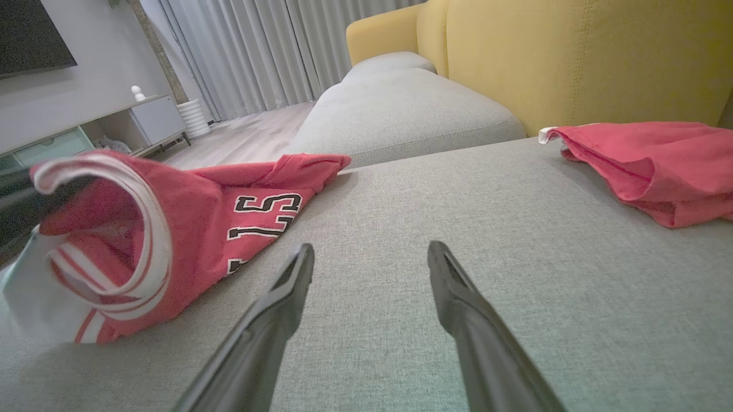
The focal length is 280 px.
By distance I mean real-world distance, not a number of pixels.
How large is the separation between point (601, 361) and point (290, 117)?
10.015ft

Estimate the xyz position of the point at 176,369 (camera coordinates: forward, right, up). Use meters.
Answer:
(0.178, -0.123, -0.091)

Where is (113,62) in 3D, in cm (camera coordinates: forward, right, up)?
(237.0, -223.6, 147.1)

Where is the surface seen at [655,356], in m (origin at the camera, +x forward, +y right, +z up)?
(0.130, 0.140, -0.062)

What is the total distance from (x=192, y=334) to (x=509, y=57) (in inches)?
31.62

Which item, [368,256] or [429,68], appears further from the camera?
[429,68]

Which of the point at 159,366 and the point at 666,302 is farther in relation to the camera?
the point at 159,366

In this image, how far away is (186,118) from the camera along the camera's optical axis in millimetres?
2841

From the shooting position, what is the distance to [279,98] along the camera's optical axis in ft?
11.358

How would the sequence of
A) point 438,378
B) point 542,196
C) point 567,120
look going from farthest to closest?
point 567,120 → point 542,196 → point 438,378

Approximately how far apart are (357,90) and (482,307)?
1079 mm

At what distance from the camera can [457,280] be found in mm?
84

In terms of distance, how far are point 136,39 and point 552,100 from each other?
3704mm

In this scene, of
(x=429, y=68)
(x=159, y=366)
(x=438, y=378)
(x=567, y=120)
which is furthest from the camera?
(x=429, y=68)

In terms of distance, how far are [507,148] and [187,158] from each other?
2591 mm

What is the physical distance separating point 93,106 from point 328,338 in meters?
3.110

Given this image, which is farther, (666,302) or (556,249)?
(556,249)

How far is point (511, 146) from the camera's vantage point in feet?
1.206

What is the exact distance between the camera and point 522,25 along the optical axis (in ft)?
1.877

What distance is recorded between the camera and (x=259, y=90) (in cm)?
343.3

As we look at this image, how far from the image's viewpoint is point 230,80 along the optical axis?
3382mm

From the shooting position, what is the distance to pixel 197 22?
120.52 inches

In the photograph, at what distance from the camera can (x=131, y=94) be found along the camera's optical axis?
250.5 centimetres
